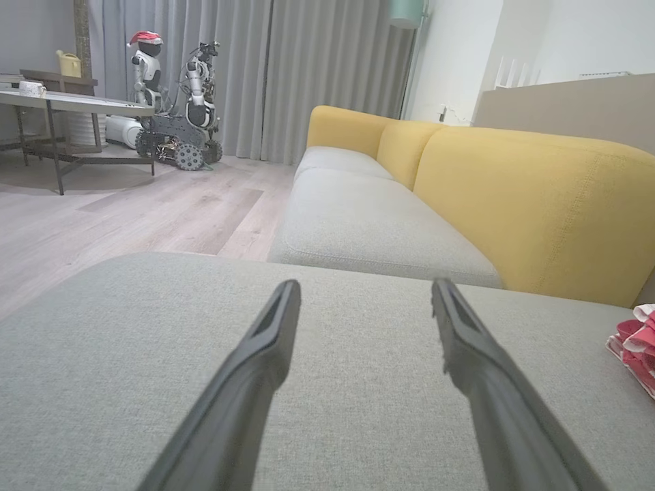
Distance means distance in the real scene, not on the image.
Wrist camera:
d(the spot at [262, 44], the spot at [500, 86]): 2.5 m
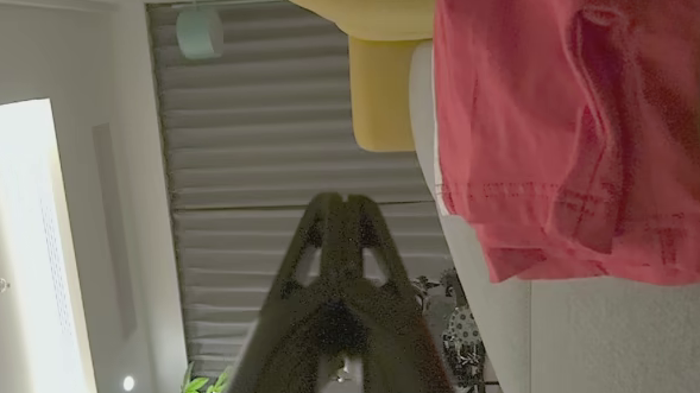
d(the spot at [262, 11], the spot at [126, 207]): 1.6 m
